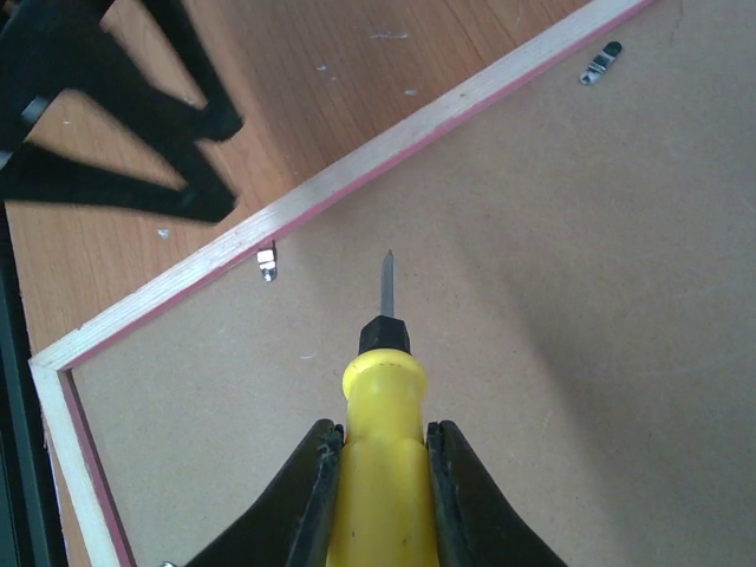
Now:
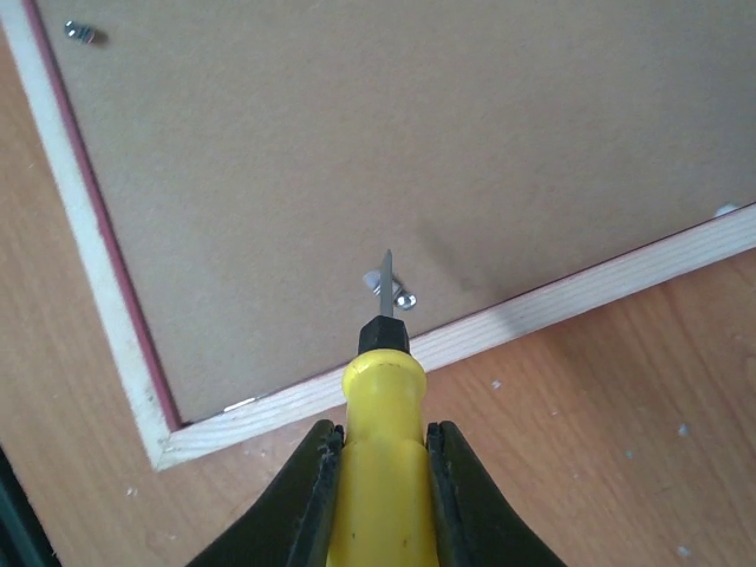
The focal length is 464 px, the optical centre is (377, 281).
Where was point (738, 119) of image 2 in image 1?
out of view
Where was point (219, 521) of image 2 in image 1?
out of view
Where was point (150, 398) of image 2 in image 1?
out of view
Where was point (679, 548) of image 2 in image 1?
out of view
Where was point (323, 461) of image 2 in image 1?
on the gripper
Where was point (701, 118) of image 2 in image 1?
out of view
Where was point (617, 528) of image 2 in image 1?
out of view
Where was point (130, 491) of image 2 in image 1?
out of view
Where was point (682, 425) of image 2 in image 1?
out of view
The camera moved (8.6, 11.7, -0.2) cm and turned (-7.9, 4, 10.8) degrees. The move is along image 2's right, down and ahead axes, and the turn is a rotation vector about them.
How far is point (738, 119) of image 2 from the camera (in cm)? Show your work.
In image 1: out of view, so can't triangulate
Estimated depth ≈ 18.4 cm
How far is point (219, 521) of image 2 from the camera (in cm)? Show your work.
In image 1: out of view, so can't triangulate
Estimated depth ≈ 21.3 cm
